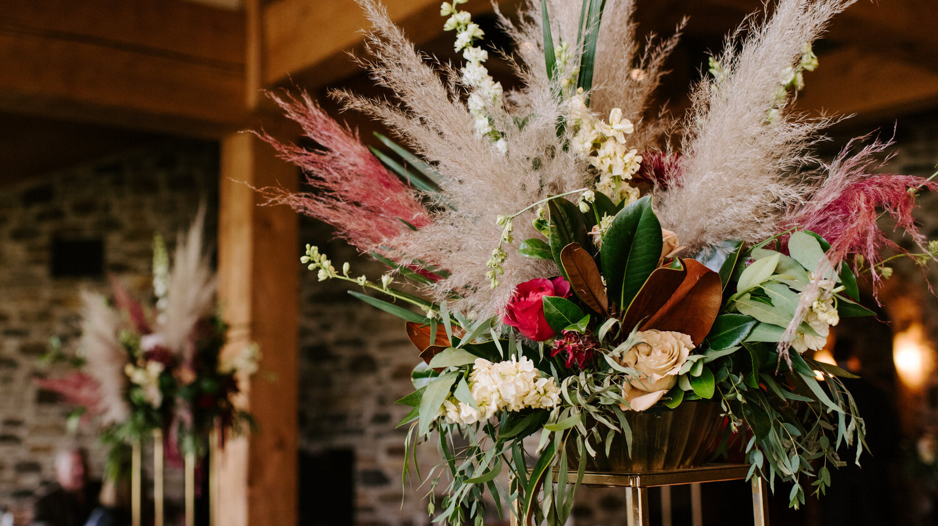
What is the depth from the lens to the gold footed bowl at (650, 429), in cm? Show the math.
Opposite edges: (593, 448), (721, 434)
True span across the line of sight ≈ 15.3 cm
Span in the image = √((721 - 593)² + (448 - 434)²) = 129 px
Focal length ≈ 720 px
Depth = focal length × true span / span in the image = 720 × 15.3 / 129 = 85.4 cm
